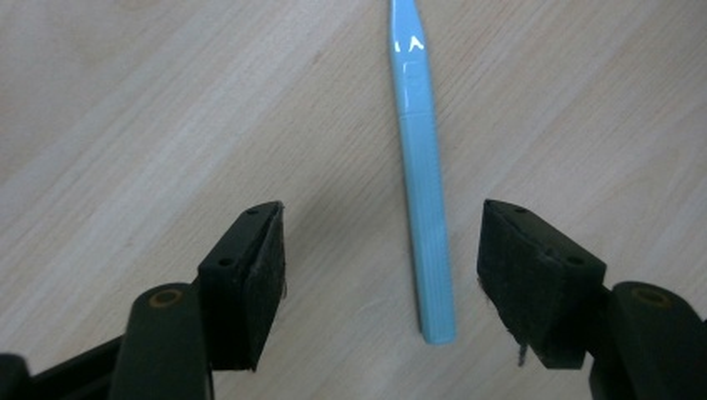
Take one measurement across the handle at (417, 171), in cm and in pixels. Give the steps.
Actual size ~ 1.3 cm
Edge pixels: (404, 173), (439, 170)
Size in pixels = sqrt((439 - 404)**2 + (173 - 170)**2) = 35 px
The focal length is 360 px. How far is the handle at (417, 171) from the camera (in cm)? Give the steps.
Depth = focal length * actual size / size in pixels = 360 * 1.3 / 35 = 13.4 cm
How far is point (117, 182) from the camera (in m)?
0.126
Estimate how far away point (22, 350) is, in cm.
12.9
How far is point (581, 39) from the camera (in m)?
0.138
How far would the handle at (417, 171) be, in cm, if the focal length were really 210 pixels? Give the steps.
Depth = focal length * actual size / size in pixels = 210 * 1.3 / 35 = 7.8 cm
